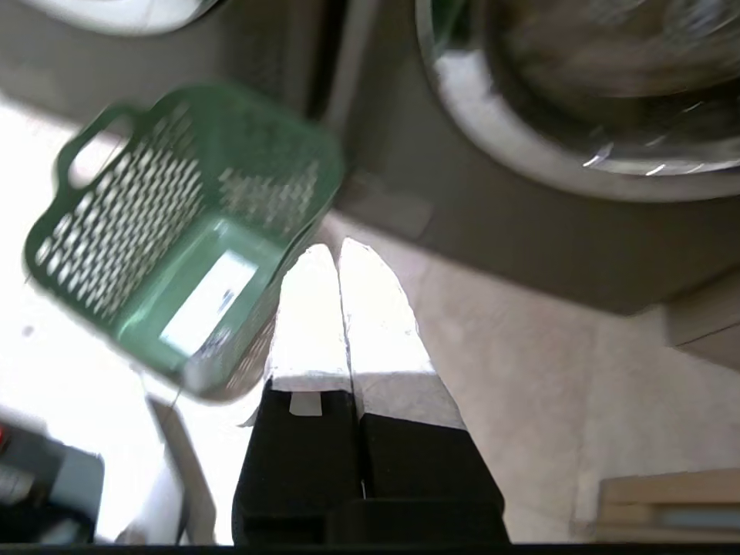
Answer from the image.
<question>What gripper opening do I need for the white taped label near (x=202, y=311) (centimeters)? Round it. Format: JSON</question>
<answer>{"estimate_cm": 7}</answer>
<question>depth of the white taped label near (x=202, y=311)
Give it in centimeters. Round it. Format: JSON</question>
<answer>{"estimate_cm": 90}</answer>
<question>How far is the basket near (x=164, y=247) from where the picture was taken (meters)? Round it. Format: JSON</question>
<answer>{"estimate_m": 0.89}</answer>
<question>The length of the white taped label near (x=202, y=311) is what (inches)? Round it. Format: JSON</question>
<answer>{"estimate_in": 8}</answer>
